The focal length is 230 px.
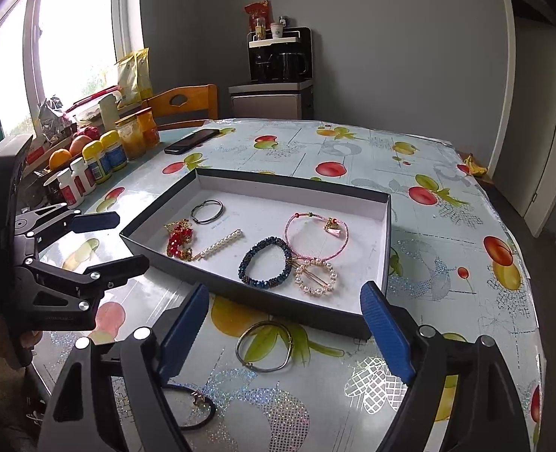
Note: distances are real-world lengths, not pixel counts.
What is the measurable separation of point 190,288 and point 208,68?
5.214 feet

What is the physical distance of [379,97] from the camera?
3.718ft

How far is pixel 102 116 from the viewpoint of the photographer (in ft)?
1.831

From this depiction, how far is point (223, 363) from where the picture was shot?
163mm

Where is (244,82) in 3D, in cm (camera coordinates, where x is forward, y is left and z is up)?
(133.7, 22.9, 97.4)

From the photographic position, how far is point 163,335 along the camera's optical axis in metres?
0.071

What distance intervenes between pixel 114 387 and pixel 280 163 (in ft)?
1.388

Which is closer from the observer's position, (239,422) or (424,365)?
(424,365)

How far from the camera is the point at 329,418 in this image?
122 mm

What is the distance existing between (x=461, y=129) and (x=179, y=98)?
158.4 cm

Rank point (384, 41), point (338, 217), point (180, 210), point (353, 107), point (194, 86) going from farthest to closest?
point (353, 107), point (384, 41), point (194, 86), point (180, 210), point (338, 217)

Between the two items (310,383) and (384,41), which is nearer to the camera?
(310,383)

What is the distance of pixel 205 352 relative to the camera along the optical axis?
0.561 ft

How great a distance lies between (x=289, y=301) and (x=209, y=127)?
658mm

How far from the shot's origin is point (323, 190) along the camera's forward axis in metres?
0.289

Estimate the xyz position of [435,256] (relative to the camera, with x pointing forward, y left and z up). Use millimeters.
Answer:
(225, -184, -36)

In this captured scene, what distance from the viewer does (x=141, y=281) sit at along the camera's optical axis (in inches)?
9.15
